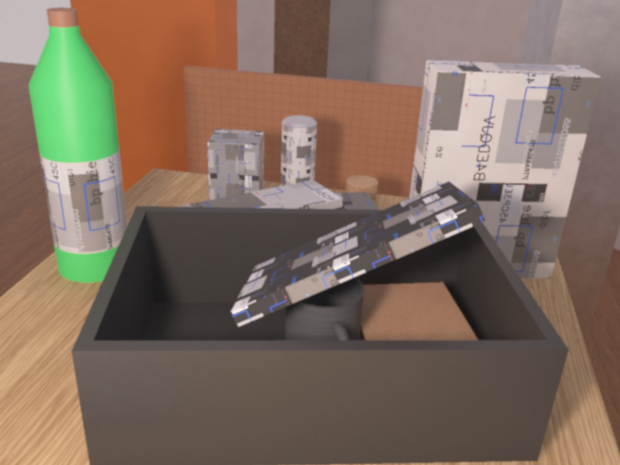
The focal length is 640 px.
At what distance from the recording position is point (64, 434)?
0.560 metres

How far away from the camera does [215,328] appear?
0.706 m

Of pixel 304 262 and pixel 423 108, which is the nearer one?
pixel 304 262

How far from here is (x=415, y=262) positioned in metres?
0.743

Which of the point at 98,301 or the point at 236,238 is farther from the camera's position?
the point at 236,238

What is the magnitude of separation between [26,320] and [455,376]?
18.70 inches

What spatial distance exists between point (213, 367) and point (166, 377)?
0.037 meters

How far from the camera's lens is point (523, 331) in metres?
0.556

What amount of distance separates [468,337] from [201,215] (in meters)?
0.309

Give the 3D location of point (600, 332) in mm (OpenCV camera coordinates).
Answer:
(1057, 366, 2314)

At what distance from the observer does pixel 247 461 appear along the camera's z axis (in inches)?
20.98

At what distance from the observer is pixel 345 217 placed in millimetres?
712

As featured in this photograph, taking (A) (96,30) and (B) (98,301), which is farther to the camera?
(A) (96,30)

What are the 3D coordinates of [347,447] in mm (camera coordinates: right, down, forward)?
(32, 180, 533)

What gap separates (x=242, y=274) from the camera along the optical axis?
73.7 centimetres

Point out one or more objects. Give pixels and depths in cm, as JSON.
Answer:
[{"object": "book", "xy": [356, 249], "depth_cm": 53.2}, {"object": "bottle", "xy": [78, 150], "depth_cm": 71.2}, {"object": "can", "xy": [298, 149], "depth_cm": 96.9}, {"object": "box", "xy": [508, 147], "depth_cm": 75.5}]

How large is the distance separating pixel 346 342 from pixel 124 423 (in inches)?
7.38

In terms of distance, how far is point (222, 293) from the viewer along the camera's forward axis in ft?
2.449
